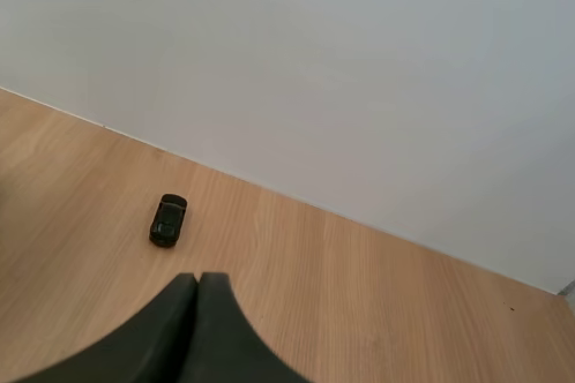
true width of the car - 27 mm
